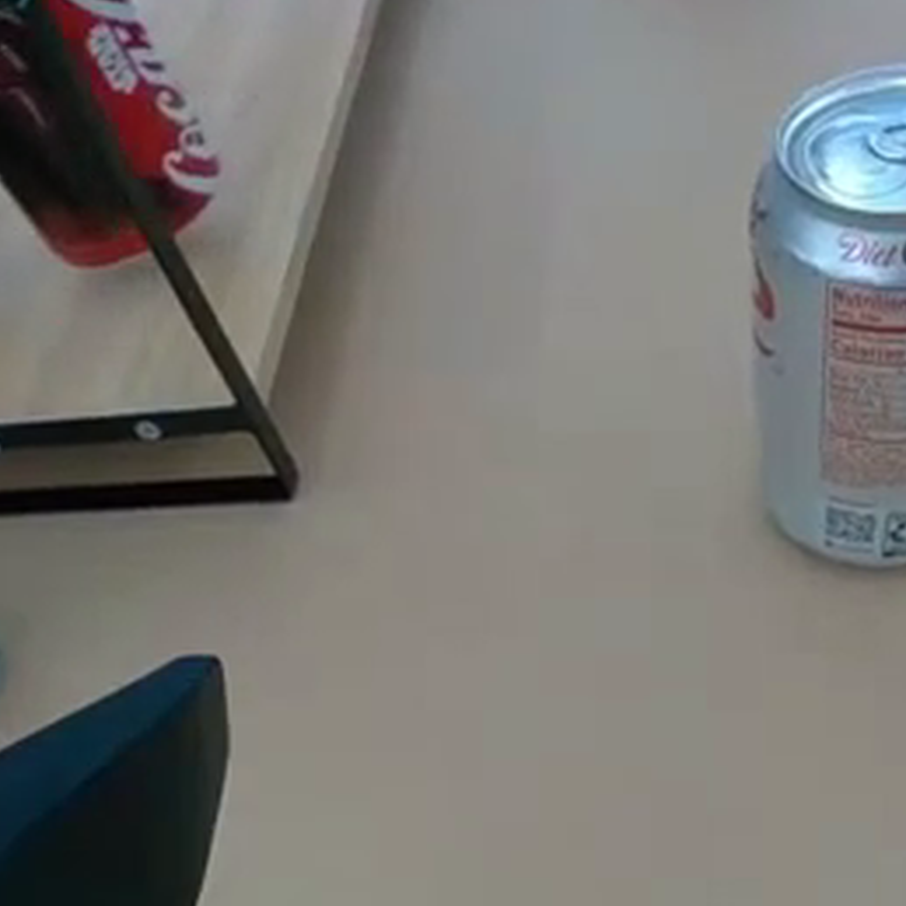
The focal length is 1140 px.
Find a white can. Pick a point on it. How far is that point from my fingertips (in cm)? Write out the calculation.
Where the fingertips would meet: at (598, 710), depth ≈ 11.0 cm
White can: at (897, 218), depth ≈ 23.5 cm
Ahead = object depth − fingertip depth = 23.5 − 11.0 = 12.5 cm
Right of the fingertips ≈ 7.4 cm
Down from the fingertips ≈ -8.0 cm
Total distance = √(ahead² + right² + down²) = √(12.5² + 7.4² + (-8.0)²) = 16.6 cm
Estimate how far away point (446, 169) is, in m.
0.49
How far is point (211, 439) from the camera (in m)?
0.41
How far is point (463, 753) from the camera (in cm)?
31.0
